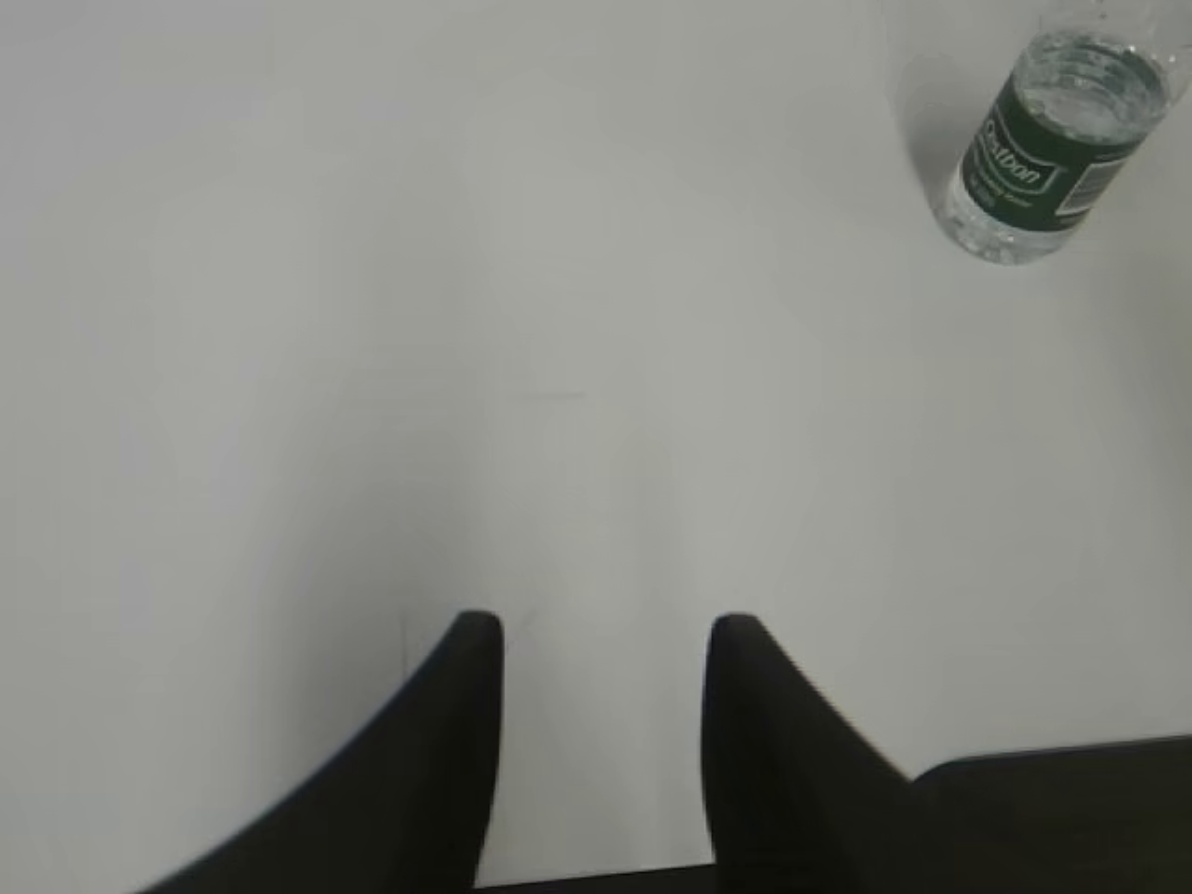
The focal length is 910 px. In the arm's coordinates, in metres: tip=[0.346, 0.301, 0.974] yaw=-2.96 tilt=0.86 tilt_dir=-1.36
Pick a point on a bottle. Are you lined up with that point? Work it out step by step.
Bottle: pixel (1047, 140)
Where the gripper would land if lowered vertically: (623, 809)
Offset right in the picture ≈ 0.160 m
Offset up in the picture ≈ 0.226 m
Picture right, in the arm's axes = (cos(yaw), sin(yaw)) = (cos(-2.96), sin(-2.96)) = (-0.984, -0.181)
Picture up, in the arm's axes = (-sin(yaw), cos(yaw)) = (0.181, -0.984)
Move = offset right × picture right + offset up × picture up = 0.160 × (-0.984, -0.181) + 0.226 × (0.181, -0.984) = (-0.117, -0.251) m
New position = tip + move = (0.346, 0.301) + (-0.117, -0.251) = (0.229, 0.050) m
Length of the move = √((-0.117)² + (-0.251)²) = 0.277 m
Lined up (within 0.02 m)? 0.277 ≥ 0.02, so no
